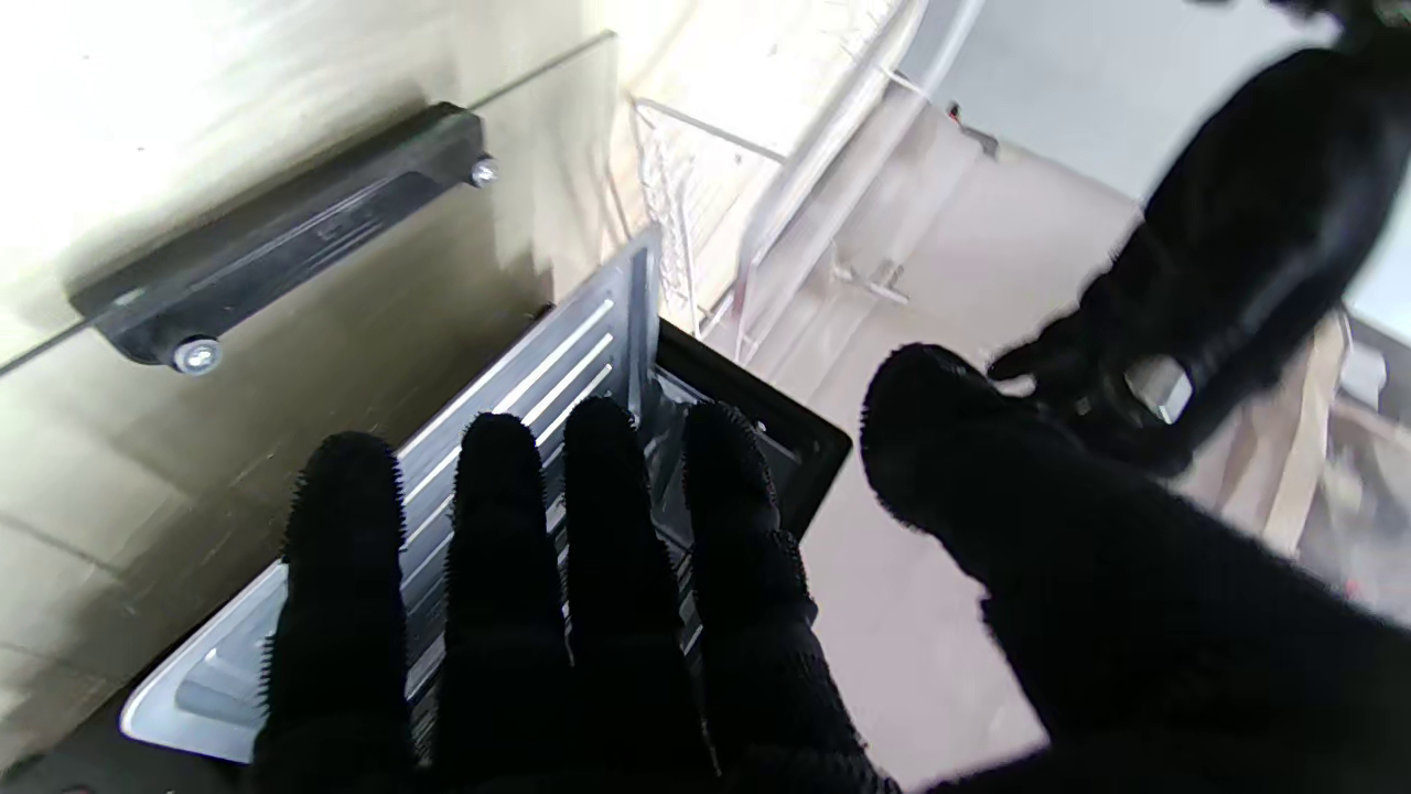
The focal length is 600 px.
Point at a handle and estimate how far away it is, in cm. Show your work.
Position in the image: (284, 238)
Edges: (114, 348), (483, 137)
Apparent size = sqrt((483 - 114)^2 + (348 - 137)^2) = 425 px
Actual size: about 11.7 cm
Depth = focal length * actual size / apparent size = 600 * 11.7 / 425 = 16.5 cm
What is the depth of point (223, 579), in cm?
25.0
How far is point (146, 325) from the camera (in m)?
0.142
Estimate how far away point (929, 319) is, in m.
0.778
